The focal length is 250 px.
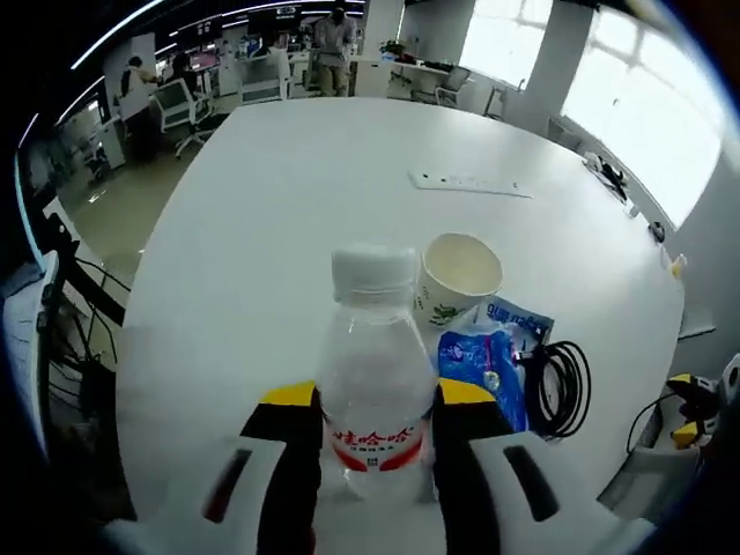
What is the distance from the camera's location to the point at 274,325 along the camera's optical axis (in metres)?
0.222

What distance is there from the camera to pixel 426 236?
12.59 inches

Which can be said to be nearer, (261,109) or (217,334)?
(217,334)

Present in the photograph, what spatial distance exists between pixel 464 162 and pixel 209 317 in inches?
21.52

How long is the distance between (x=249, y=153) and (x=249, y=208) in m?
0.199

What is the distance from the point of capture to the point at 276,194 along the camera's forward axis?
334 millimetres

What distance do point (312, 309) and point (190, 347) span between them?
0.474ft

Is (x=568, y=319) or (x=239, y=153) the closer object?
(x=568, y=319)

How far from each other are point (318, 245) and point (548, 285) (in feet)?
1.097

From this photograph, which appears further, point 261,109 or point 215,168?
point 261,109

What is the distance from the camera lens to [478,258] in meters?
0.204

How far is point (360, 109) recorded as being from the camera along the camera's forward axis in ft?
2.038

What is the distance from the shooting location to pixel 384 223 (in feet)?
1.059

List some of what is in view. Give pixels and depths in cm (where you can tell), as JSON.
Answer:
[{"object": "table", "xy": [301, 197], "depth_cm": 33.5}, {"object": "coiled black cable", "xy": [559, 387]}, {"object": "long white strip", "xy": [470, 183], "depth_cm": 42.6}, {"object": "clear plastic bottle", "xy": [372, 383]}, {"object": "paper cup", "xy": [456, 278]}, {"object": "blue packet", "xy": [483, 356], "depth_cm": 19.5}]

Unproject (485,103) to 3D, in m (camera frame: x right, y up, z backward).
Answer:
(1.557, 2.483, -2.626)

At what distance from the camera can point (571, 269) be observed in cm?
33.4

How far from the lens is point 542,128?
1.210m

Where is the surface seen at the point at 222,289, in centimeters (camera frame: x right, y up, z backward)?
(-17.4, -1.6, -23.4)
